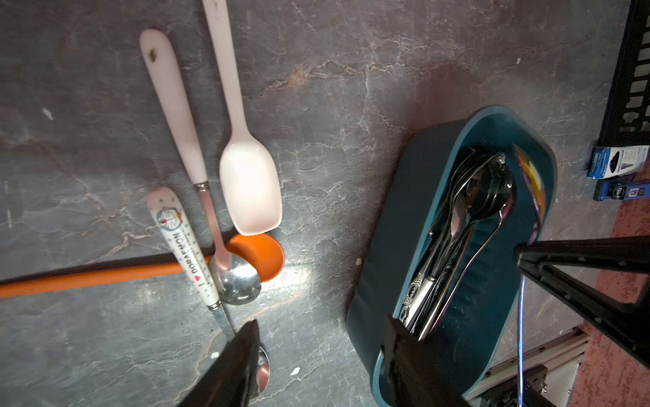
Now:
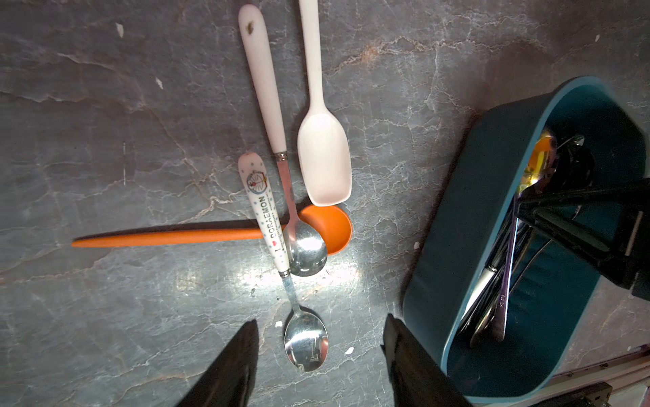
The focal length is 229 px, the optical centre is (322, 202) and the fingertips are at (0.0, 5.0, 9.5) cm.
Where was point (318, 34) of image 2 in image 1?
[234, 59]
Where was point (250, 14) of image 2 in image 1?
[152, 40]
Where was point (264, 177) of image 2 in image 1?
[177, 213]
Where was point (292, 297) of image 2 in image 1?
[225, 328]
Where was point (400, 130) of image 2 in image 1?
[334, 152]
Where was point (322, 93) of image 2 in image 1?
[244, 119]
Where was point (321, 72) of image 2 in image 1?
[241, 98]
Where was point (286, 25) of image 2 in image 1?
[200, 50]
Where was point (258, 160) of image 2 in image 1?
[168, 195]
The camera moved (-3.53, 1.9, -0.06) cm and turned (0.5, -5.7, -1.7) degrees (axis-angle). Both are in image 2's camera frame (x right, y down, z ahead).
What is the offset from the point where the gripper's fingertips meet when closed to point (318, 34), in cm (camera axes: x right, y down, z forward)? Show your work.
In image 1: (234, 59)
Lens distortion: small
With the camera's turn undone = (234, 59) rotated by (-0.5, 5.7, 1.7) degrees = (264, 64)
Parallax in x = 264 - 318 = -54 px
Pixels from centre = 264 - 322 = -58 px
Depth = (focal length · move right - pixels from centre · move ahead) / parallax = (229 · (-3.53) - (-58) · (-0.06)) / (-54) = (-808.37 - 3.48) / (-54) = -811.85 / (-54) = 15.0 cm
Right of the camera ≈ -0.3 cm
Down from the camera ≈ -10.3 cm
Offset = (right, down, depth) - fingertips = (-0.3, -10.3, 15.0) - (0.0, 5.0, 9.5) = (-0.3, -15.3, 5.5) cm
Between the fingers? no
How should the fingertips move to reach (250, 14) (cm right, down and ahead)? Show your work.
In image 1: (152, 40)
Lens distortion: small
With the camera's turn undone = (152, 40) rotated by (-0.5, 5.7, 1.7) degrees = (190, 49)
Parallax in x = 190 - 250 = -60 px
Pixels from centre = 190 - 322 = -132 px
Depth = (focal length · move right - pixels from centre · move ahead) / parallax = (229 · (-3.53) - (-132) · (-0.06)) / (-60) = (-808.37 - 7.92) / (-60) = -816.29 / (-60) = 13.6 cm
Right of the camera ≈ -4.3 cm
Down from the camera ≈ -10.5 cm
Offset = (right, down, depth) - fingertips = (-4.3, -10.5, 13.6) - (0.0, 5.0, 9.5) = (-4.3, -15.5, 4.1) cm
Between the fingers? no
